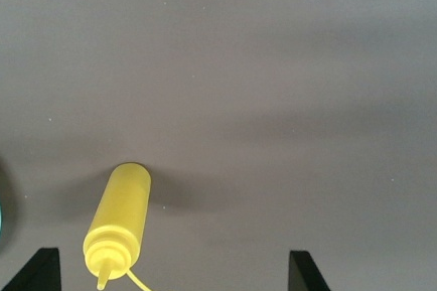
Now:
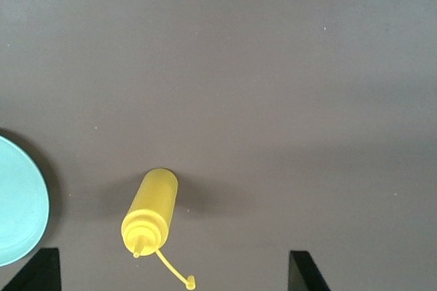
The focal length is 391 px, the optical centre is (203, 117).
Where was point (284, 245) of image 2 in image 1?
[272, 237]
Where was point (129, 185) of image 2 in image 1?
[94, 183]
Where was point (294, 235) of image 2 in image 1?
[282, 225]
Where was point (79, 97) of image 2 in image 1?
[26, 83]
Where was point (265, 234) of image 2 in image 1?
[251, 228]
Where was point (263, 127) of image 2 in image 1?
[247, 112]
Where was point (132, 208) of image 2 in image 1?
[95, 223]
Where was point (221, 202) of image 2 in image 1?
[200, 197]
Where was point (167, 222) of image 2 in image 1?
[138, 235]
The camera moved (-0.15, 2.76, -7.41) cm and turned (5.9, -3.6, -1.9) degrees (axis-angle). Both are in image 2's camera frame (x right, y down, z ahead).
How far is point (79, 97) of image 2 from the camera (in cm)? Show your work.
In image 1: (26, 83)
Lens distortion: small
With the camera's turn undone = (26, 83) rotated by (-5.9, 3.6, 1.9) degrees = (56, 118)
Shift in x = 56 - 79 = -23 px
Pixels from centre = 56 - 203 = -147 px
Depth = (focal length * move right - pixels from centre * move ahead) / shift = (391 * (-0.15) - (-147) * (-7.41)) / (-23) = (-58.65 - 1089.27) / (-23) = -1147.92 / (-23) = 49.9 cm
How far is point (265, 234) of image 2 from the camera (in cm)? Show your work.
In image 1: (251, 228)
Lens distortion: small
With the camera's turn undone = (251, 228) rotated by (-5.9, 3.6, 1.9) degrees = (274, 276)
Shift in y = 276 - 234 = 42 px
Pixels from centre = 276 - 117 = 159 px
Depth = (focal length * move down - pixels from centre * move ahead) / shift = (391 * 2.76 - 159 * (-7.41)) / 42 = (1079.16 - (-1178.19)) / 42 = 2257.35 / 42 = 53.7 cm
